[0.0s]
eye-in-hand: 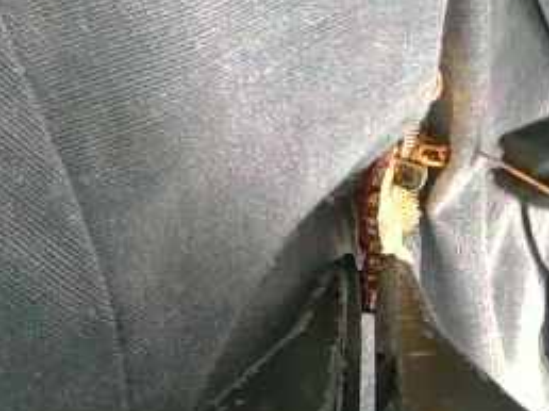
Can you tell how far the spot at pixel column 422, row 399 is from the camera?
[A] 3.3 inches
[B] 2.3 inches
A
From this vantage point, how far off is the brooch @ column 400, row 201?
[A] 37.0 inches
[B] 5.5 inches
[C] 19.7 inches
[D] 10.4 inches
B
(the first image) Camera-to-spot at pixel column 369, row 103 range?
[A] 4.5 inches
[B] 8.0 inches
A
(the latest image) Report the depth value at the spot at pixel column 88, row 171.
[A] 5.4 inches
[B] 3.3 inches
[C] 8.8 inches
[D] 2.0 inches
B
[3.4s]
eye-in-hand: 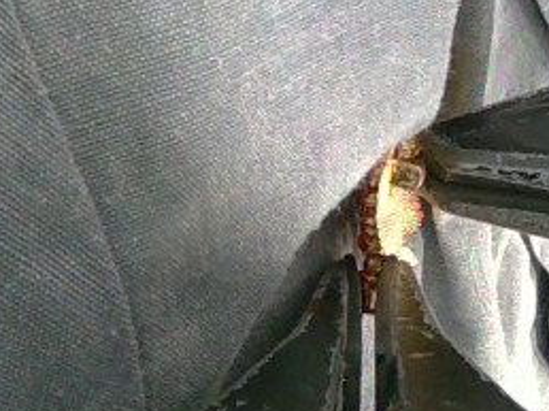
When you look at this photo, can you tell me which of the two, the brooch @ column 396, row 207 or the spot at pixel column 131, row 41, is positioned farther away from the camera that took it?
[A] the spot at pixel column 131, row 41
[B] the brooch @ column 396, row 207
B
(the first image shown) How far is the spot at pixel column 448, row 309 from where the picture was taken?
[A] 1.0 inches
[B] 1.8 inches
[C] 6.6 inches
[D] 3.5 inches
C
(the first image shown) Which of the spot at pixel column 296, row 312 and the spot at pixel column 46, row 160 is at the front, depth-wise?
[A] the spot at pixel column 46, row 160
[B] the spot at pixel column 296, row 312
A
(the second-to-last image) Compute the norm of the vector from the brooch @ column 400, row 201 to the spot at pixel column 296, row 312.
1.1 inches
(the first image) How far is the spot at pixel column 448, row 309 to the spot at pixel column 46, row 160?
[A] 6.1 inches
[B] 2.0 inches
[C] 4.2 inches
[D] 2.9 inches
C
